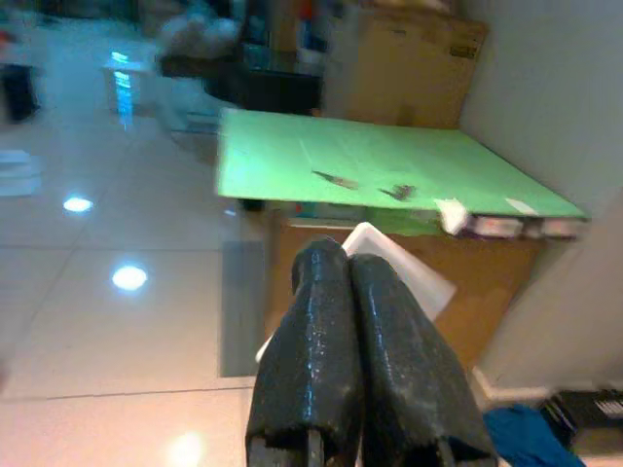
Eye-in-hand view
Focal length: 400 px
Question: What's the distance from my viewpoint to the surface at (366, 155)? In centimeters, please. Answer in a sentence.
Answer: From where the picture was taken, the surface at (366, 155) is about 80.7cm away.

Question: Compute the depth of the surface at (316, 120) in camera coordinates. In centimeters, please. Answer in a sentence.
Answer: The surface at (316, 120) has a depth from the camera of 95.3cm.

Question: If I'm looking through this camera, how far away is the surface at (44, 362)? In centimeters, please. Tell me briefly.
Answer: The depth of the surface at (44, 362) is 92.4cm.

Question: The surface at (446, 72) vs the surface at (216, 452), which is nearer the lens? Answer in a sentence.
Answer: Of the surface at (446, 72) and the surface at (216, 452), nearest the camera position is the surface at (216, 452).

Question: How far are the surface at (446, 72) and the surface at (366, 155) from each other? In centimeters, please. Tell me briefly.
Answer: Straight-line distance, the surface at (446, 72) to the surface at (366, 155): 40.1cm.

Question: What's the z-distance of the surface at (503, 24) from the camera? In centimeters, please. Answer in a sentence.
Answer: The estimated depth of the surface at (503, 24) from the camera is 91.3cm.

